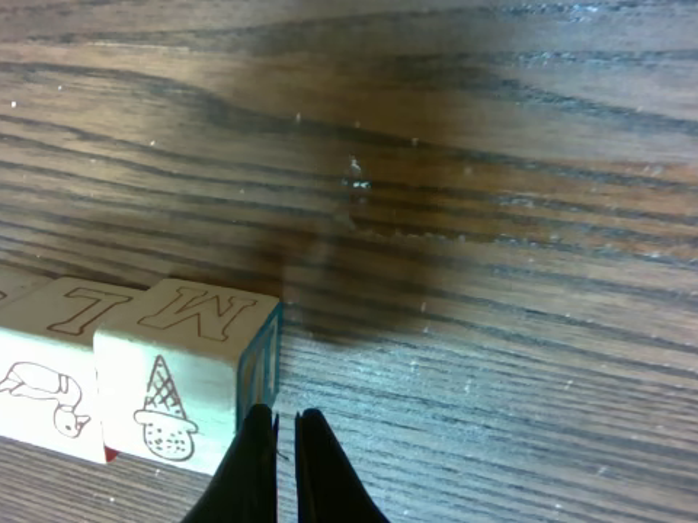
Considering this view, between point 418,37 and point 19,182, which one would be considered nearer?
point 418,37

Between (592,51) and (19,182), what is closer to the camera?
(592,51)

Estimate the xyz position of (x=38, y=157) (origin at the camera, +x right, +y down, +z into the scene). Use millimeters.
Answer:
(-77, -26, 109)

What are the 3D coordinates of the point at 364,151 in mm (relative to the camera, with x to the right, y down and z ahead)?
(3, -22, 97)

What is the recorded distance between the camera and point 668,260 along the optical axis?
0.10m

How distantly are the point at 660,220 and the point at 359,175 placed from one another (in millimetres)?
57

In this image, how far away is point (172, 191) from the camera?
10.6 cm

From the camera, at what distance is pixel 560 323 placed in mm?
103

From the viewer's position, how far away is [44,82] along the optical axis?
0.10m

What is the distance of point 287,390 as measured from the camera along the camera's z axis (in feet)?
0.39

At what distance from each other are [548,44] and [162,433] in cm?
10.3

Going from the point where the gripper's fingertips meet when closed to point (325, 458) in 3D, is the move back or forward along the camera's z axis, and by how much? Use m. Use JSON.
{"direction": "back", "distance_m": 0.023}

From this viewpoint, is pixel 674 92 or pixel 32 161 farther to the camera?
pixel 32 161

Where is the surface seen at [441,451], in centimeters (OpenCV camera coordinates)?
(2.2, 4.6, 11.8)

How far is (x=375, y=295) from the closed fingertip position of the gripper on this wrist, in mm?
34

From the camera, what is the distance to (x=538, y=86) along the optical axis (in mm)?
89

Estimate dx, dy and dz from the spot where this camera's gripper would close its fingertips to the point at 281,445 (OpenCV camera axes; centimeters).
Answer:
(-0.8, 1.5, 3.1)

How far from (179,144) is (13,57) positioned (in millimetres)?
45

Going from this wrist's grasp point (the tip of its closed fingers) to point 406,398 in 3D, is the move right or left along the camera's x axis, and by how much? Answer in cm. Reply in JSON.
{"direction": "right", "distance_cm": 2.4}

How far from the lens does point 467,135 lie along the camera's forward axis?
9.3 centimetres

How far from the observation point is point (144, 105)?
0.10m

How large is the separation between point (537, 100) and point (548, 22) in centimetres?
1.3

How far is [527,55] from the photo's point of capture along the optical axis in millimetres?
88

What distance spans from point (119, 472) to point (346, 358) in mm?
87
